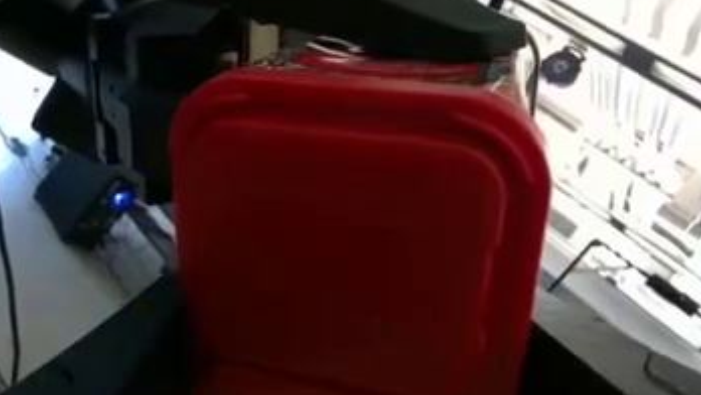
From the camera's point of view, is the spot at <125, 77> or the spot at <196, 158> farther away?
(a) the spot at <125, 77>
(b) the spot at <196, 158>

a

Is the distance from the camera to the spot at <53, 273> greater than the distance to the spot at <379, 170>?
(a) Yes
(b) No

a

Report the point-to-point distance between the spot at <379, 170> and the spot at <337, 315>.
(a) 4cm
(b) 2cm

b

I want to know how far the spot at <355, 190> is from the camera.
(a) 4cm
(b) 8cm
(c) 15cm

b

Please report the distance between the lens and the spot at <575, 357>.
(a) 15cm
(b) 8cm

b

Please determine how far apart the spot at <125, 77> and the spot at <355, 190> are.
(a) 12cm
(b) 22cm

a

